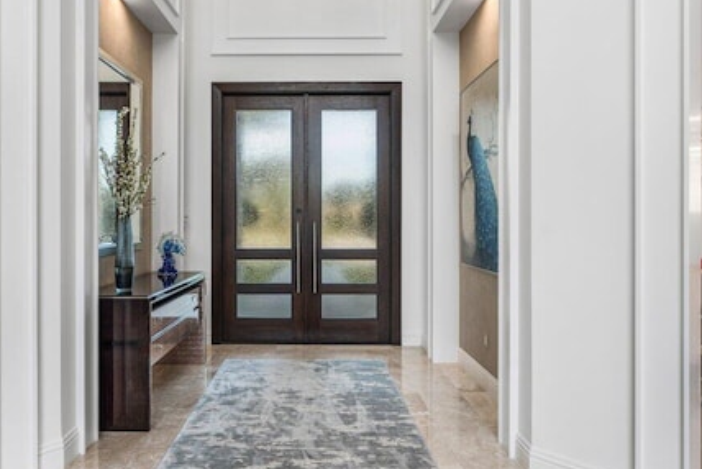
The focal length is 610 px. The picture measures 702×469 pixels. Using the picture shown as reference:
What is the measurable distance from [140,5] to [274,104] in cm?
165

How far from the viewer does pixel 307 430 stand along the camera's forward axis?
3.46m

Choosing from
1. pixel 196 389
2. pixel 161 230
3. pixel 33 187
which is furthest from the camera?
pixel 161 230

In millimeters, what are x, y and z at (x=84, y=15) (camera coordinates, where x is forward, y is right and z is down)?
(3034, -1362, -1119)

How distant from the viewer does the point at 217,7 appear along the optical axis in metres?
5.69

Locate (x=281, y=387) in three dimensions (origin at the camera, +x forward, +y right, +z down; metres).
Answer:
(4.32, -0.50, 1.08)

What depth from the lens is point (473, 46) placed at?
4.86m

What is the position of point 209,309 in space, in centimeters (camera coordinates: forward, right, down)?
(570, -134, 70)

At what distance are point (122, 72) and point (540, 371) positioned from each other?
3.43 m

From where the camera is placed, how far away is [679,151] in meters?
2.47

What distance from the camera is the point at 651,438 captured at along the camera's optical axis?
254cm

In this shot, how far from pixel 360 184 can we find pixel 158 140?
75.4 inches

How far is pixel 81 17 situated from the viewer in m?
3.00

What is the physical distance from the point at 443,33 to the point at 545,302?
10.3 ft

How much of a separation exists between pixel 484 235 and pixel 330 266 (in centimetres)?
182

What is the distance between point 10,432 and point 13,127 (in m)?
1.34

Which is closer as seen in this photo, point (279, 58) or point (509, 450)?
point (509, 450)

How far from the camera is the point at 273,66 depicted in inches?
227

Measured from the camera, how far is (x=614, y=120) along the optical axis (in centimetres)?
267

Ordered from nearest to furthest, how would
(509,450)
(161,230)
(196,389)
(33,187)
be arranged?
(33,187) → (509,450) → (196,389) → (161,230)

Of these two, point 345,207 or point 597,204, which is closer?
point 597,204

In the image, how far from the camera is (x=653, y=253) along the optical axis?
253cm

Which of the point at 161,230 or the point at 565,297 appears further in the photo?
the point at 161,230
